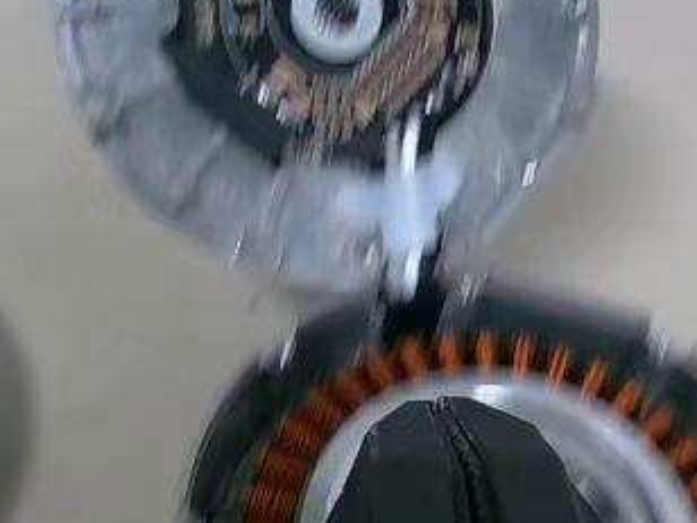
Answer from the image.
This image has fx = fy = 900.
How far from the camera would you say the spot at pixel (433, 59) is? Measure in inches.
6.3 in
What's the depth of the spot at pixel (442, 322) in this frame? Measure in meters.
0.155 m
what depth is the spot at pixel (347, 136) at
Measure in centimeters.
15.4 cm
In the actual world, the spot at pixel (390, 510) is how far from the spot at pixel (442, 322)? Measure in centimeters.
8.4 cm
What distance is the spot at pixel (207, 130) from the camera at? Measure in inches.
5.8 in
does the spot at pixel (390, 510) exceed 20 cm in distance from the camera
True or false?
false
